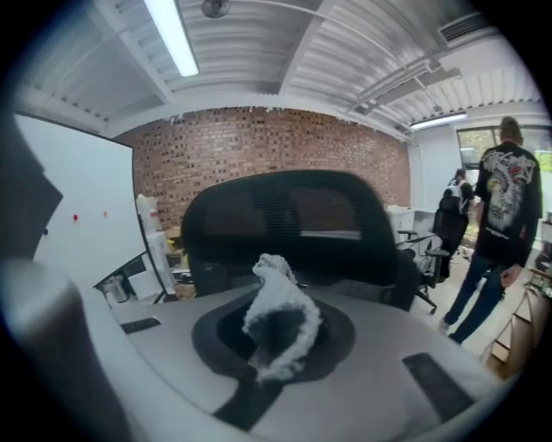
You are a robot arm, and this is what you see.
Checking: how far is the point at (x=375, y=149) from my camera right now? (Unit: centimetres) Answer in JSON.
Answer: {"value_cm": 194.2}
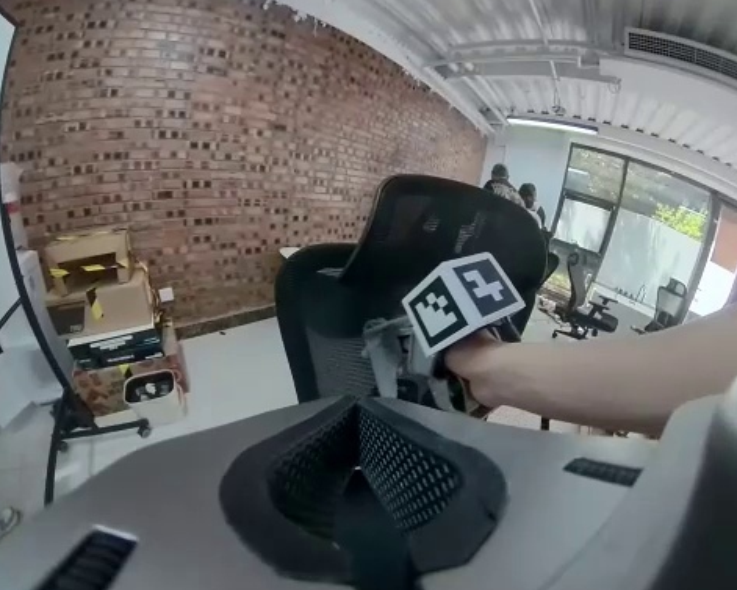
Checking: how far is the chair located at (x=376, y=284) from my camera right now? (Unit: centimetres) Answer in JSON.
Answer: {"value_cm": 33.1}
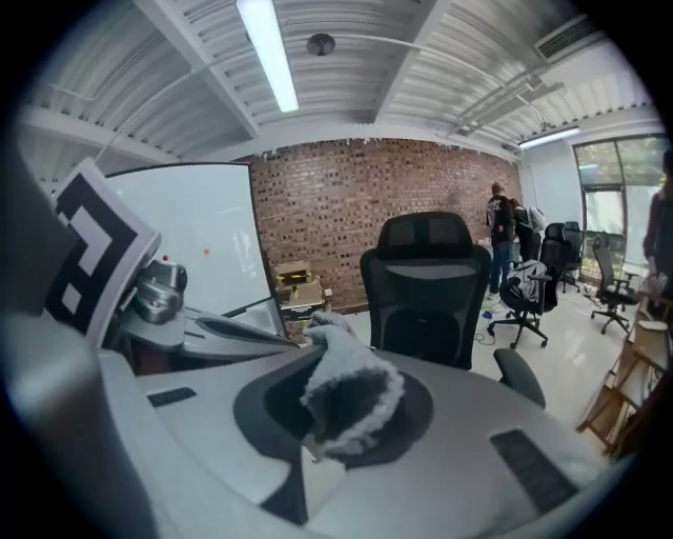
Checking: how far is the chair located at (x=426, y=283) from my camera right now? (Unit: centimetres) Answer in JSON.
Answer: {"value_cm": 53.2}
